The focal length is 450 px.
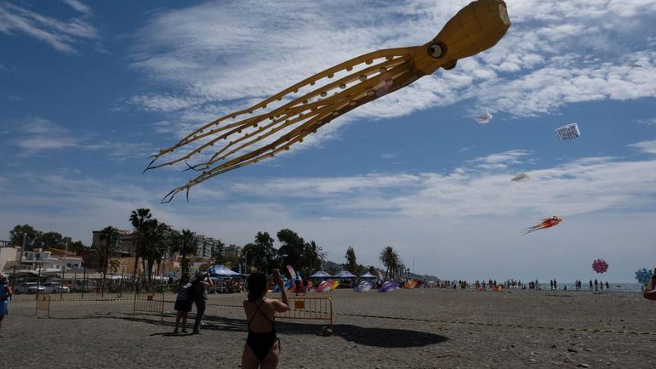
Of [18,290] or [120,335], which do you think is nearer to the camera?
[120,335]

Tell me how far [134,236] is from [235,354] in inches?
2503

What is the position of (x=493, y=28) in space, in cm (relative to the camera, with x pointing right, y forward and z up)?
(416, 1105, 391)

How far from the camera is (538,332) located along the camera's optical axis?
44.2ft

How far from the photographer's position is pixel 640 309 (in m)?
25.6

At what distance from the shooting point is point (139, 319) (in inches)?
747

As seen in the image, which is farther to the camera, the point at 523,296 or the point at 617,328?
the point at 523,296

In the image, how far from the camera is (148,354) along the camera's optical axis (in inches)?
409

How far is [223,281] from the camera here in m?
64.5

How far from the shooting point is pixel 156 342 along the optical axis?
1221 centimetres

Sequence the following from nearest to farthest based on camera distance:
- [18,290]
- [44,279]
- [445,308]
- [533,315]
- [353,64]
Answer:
[353,64] < [533,315] < [445,308] < [18,290] < [44,279]

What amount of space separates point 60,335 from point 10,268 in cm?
6958

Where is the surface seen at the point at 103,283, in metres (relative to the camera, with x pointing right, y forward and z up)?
(-24.85, 50.09, -10.98)

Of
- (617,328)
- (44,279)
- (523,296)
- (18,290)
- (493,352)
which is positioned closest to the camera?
(493,352)

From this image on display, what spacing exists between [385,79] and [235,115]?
4535 millimetres

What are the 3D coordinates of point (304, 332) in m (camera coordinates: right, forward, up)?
(-0.76, 14.24, -4.75)

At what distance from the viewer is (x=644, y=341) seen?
38.5 ft

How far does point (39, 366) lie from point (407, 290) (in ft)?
194

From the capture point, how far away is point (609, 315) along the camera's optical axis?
21.1m

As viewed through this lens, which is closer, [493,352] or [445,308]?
[493,352]

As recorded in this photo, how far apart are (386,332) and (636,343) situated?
670cm

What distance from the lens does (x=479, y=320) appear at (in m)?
17.7

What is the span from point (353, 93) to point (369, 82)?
1.79 feet
